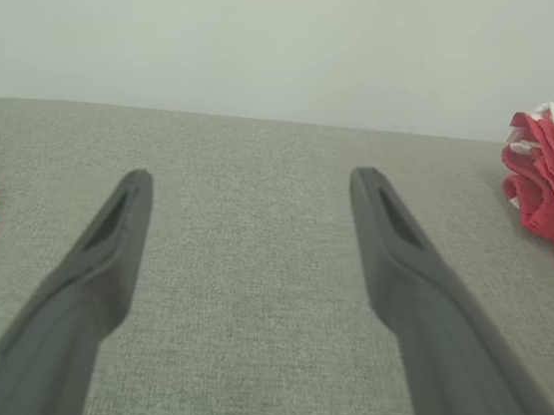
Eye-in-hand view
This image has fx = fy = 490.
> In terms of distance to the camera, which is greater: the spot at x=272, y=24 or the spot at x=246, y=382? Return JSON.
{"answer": "spot at x=272, y=24"}
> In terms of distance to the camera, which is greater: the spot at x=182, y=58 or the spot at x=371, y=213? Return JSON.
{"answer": "spot at x=182, y=58"}
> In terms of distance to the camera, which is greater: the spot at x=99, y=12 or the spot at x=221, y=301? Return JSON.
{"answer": "spot at x=99, y=12"}
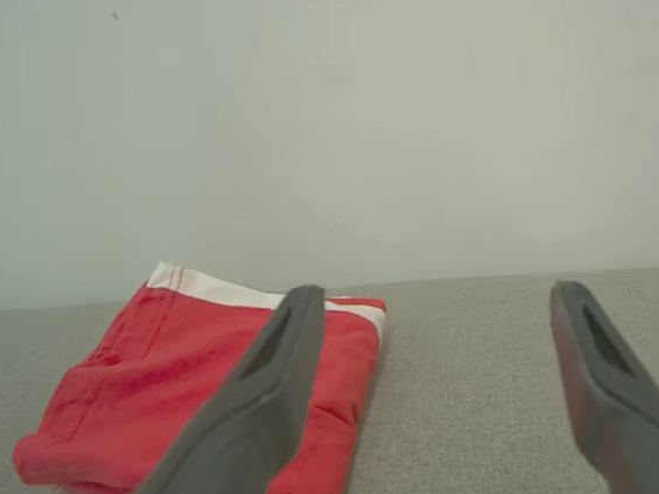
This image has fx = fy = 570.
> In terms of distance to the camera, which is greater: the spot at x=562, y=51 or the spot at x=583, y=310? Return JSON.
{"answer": "spot at x=562, y=51"}
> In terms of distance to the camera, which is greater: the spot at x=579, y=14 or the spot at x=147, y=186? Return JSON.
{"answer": "spot at x=147, y=186"}
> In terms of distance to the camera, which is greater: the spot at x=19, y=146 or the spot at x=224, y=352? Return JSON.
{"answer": "spot at x=19, y=146"}
